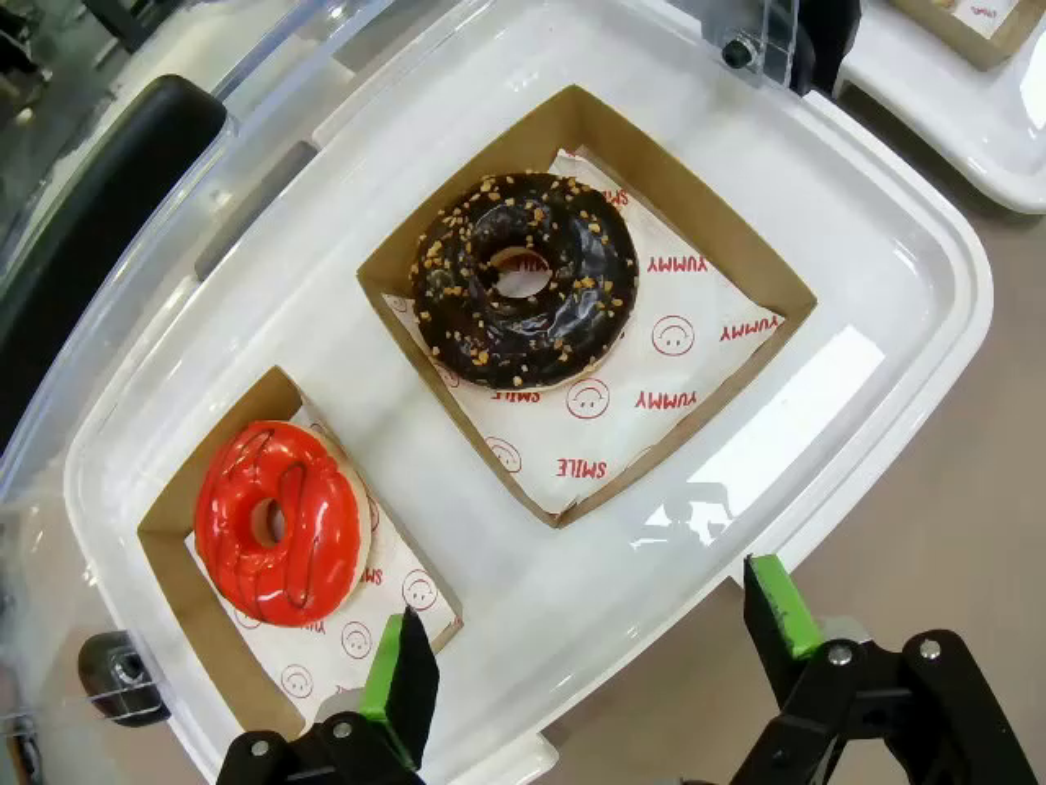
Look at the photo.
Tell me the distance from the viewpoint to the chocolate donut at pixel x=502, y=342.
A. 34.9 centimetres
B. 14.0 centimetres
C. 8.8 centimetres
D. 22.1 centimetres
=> D.
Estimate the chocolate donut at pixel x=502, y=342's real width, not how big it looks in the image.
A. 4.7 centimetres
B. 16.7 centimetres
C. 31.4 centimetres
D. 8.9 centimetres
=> D.
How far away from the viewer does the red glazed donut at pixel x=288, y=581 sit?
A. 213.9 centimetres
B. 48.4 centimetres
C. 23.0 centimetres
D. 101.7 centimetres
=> C.
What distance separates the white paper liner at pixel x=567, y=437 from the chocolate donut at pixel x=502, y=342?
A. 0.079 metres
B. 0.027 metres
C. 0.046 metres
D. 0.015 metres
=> C.
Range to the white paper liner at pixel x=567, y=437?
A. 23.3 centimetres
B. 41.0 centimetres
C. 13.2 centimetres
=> A.
